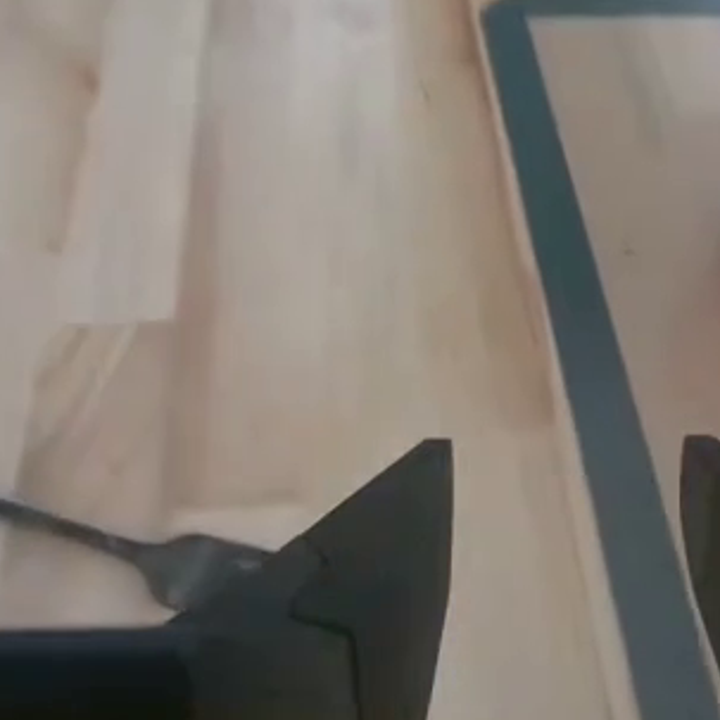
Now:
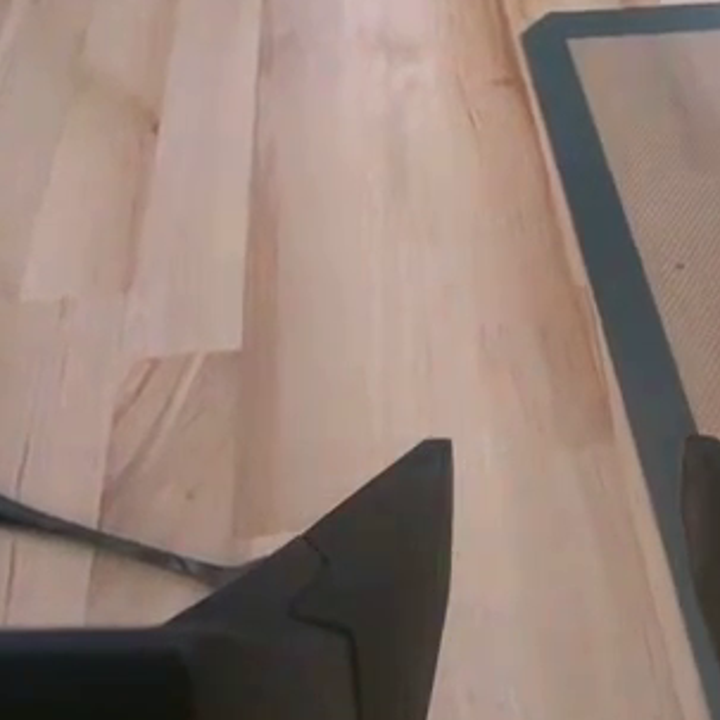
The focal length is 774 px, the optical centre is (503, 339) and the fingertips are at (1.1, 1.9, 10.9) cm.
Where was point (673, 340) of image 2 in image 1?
[619, 327]
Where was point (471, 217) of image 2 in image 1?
[420, 193]
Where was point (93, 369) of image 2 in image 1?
[16, 334]
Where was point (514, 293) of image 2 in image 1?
[460, 272]
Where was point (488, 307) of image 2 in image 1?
[431, 286]
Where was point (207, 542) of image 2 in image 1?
[131, 518]
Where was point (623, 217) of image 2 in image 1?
[575, 200]
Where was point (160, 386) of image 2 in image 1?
[87, 355]
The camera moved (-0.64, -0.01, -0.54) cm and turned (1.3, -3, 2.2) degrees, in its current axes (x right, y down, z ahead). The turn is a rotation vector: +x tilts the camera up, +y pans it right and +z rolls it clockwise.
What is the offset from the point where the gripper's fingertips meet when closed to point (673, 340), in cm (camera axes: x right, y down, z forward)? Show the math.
Same point in image 1: (619, 327)
Lens distortion: small, but the parallax is too slight for a reliable depth
Depth by eye ≈ 31.5 cm
Right of the camera = (x - centre x) × depth / focal length = (673 - 503) × 31.5 / 774 = 6.9 cm
Down from the camera = (y - centre y) × depth / focal length = (340 - 339) × 31.5 / 774 = 0.0 cm
Offset = (right, down, depth) - fingertips = (6.9, 0.0, 31.5) - (1.1, 1.9, 10.9) = (5.8, -1.9, 20.6) cm
Would closing now pinch that exact spot? no
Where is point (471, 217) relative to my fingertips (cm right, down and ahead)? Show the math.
Same point in image 1: (420, 193)
Lens distortion: small
Without the rotation = (420, 193) rotated by (-1.3, 3, -2.2) degrees = (456, 214)
Shift in x = 456 - 471 = -15 px
Pixels from centre = 456 - 503 = -47 px
Depth = (focal length × move right - pixels from centre × move ahead) / shift = (774 × (-0.64) - (-47) × (-0.54)) / (-15) = (-495.36 - 25.38) / (-15) = -520.74 / (-15) = 34.7 cm
Right of the camera = (x - centre x) × depth / focal length = (471 - 503) × 34.7 / 774 = -1.4 cm
Down from the camera = (y - centre y) × depth / focal length = (217 - 339) × 34.7 / 774 = -5.5 cm
Offset = (right, down, depth) - fingertips = (-1.4, -5.5, 34.7) - (1.1, 1.9, 10.9) = (-2.5, -7.4, 23.8) cm
Would closing now pinch that exact spot? no
